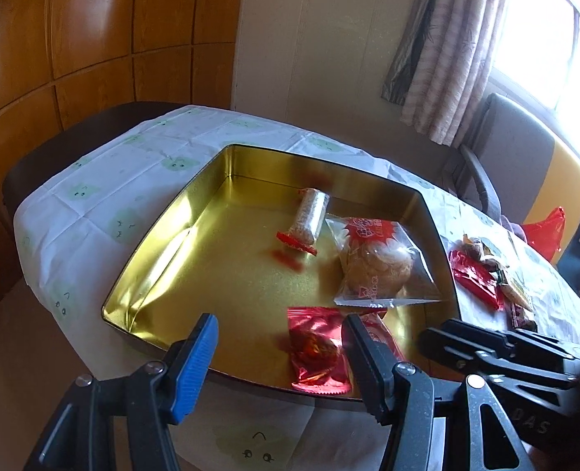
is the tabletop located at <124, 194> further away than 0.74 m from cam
no
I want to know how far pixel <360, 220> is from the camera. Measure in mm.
approx. 264 mm
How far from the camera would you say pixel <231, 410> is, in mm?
approx. 152 mm
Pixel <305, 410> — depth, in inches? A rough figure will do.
approx. 6 in
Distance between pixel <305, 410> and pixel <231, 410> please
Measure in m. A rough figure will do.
approx. 0.06 m
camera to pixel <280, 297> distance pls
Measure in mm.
approx. 230 mm
